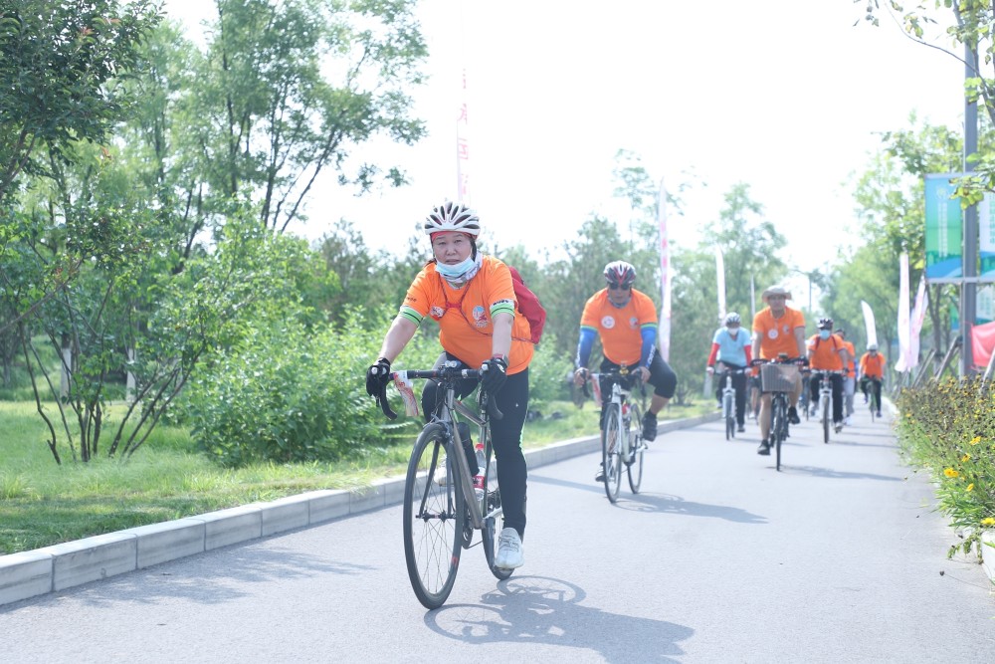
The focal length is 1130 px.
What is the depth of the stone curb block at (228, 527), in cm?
717.6
